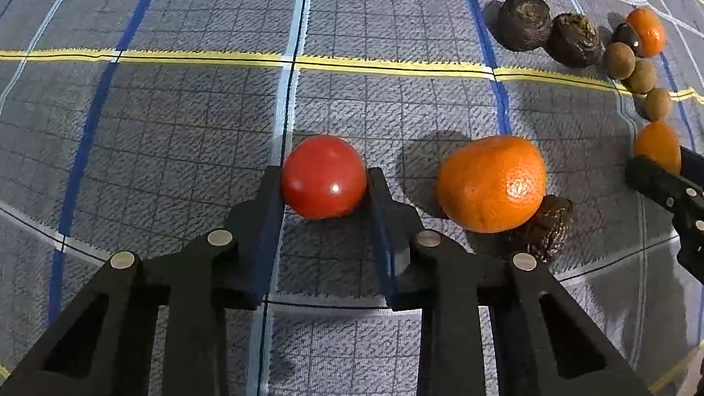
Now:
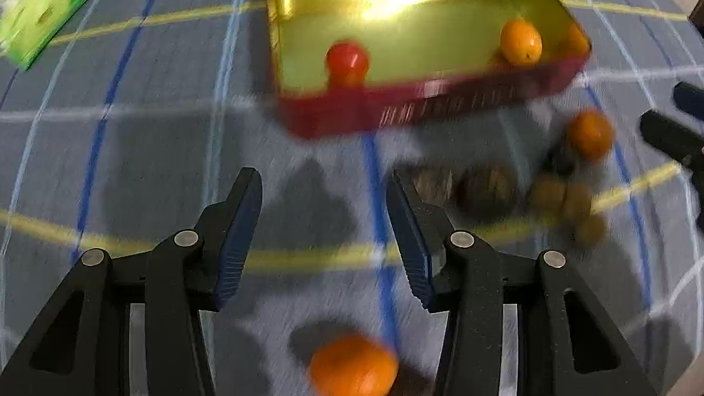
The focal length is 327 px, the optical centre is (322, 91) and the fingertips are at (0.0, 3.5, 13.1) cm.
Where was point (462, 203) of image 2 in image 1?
[553, 49]
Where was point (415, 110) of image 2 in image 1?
out of view
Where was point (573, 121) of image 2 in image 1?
[631, 13]
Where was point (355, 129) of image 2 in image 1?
out of view
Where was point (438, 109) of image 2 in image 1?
out of view
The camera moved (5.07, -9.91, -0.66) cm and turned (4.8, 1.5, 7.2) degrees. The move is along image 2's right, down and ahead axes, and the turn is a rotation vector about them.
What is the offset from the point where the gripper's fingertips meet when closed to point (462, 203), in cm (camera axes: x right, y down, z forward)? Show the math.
Same point in image 1: (553, 49)
Lens distortion: too large to triangulate
Depth by eye ≈ 17.0 cm
Right of the camera ≈ 8.2 cm
Down from the camera ≈ 6.5 cm
From the fingertips = (right, down, depth) − fingertips = (8.2, 6.5, 17.0) − (0.0, 3.5, 13.1) = (8.2, 3.0, 3.9) cm
If I closed now, would that point be between the fingertips? no
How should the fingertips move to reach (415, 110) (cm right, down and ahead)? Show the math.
Same point in image 1: out of view, so can't triangulate
Depth by eye ≈ 19.3 cm
Right of the camera ≈ 5.7 cm
Down from the camera ≈ 1.1 cm
From the fingertips = (right, down, depth) − fingertips = (5.7, 1.1, 19.3) − (0.0, 3.5, 13.1) = (5.7, -2.4, 6.2) cm
If I closed now, would that point be between the fingertips? no
